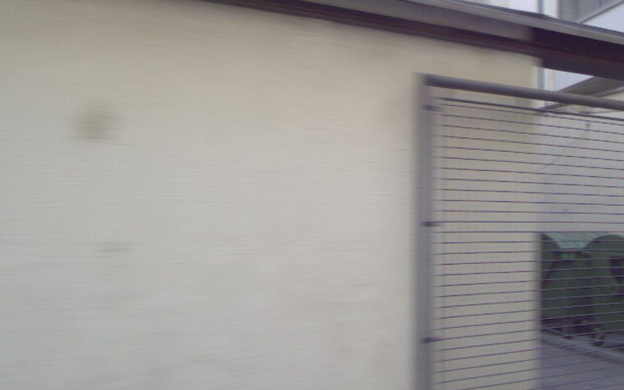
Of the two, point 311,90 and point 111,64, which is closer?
point 111,64

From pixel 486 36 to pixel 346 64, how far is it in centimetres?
67

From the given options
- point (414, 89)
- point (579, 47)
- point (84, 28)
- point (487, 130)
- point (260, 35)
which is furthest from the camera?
point (579, 47)

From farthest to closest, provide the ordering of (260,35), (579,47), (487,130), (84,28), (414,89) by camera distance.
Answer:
(579,47) → (487,130) → (414,89) → (260,35) → (84,28)

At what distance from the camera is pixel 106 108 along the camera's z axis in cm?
208

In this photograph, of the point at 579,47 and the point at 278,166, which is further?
the point at 579,47

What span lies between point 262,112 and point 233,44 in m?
0.27

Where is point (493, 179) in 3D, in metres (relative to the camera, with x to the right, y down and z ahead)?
(0.86, -0.07, 2.63)

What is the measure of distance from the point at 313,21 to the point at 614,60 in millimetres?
1679

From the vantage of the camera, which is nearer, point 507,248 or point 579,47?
point 507,248

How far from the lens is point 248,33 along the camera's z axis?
2.24m

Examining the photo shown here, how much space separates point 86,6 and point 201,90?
17.8 inches

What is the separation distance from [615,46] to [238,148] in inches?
80.6

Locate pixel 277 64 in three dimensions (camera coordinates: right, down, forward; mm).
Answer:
(-132, -493, 2287)

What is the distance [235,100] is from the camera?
2.23 m

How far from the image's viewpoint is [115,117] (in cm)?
208

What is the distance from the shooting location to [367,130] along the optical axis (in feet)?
7.88

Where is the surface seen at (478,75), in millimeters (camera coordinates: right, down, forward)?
(773, -535, 2588)

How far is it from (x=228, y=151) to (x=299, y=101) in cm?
34

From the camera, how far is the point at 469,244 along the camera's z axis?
2.54m

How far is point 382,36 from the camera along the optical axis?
243cm

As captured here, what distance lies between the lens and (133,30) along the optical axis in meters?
2.10

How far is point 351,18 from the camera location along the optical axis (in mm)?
2335
